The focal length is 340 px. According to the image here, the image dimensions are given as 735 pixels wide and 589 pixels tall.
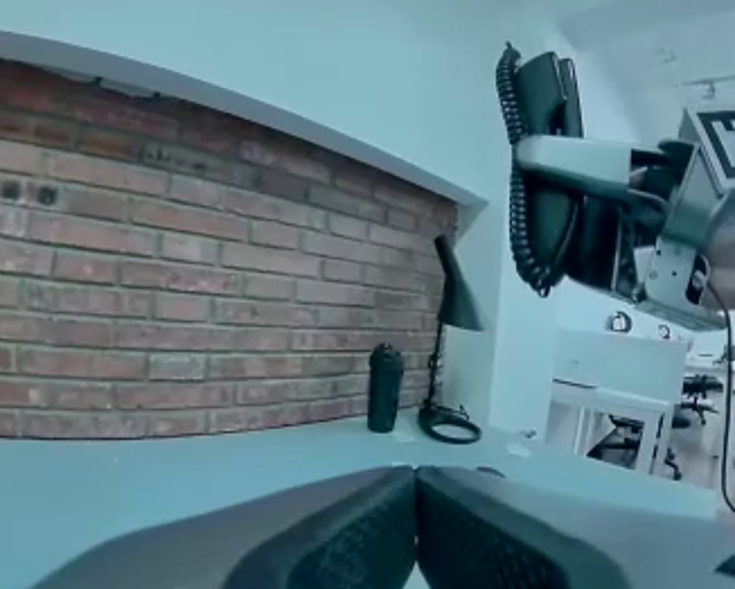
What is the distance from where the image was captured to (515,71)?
23.3 centimetres

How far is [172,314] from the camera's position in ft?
2.086

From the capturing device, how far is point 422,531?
0.098m

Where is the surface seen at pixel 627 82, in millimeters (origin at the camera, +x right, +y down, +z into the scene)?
(2140, -1805, 2089)

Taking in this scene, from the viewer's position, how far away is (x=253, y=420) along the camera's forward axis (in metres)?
0.734

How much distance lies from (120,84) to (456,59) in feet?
2.870

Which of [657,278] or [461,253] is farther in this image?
[461,253]

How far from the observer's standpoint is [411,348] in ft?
3.310

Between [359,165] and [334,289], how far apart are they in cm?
33.6

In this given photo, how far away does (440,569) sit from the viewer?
8.8 cm

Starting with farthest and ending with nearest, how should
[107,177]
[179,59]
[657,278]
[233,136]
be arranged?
[233,136] → [107,177] → [179,59] → [657,278]

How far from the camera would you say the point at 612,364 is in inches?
47.85

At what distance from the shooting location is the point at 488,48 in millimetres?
971

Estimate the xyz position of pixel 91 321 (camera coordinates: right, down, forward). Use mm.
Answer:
(-510, 50, 548)

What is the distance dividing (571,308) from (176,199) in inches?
75.02

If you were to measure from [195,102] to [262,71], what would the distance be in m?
0.145

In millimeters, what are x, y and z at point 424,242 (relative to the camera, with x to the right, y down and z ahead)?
(175, -160, 1024)

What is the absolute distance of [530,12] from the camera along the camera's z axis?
895mm

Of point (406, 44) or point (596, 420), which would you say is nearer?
point (406, 44)

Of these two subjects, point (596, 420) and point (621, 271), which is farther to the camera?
point (596, 420)

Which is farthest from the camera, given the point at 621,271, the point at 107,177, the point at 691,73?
the point at 691,73

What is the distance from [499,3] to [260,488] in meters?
1.675

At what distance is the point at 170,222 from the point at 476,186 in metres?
0.804
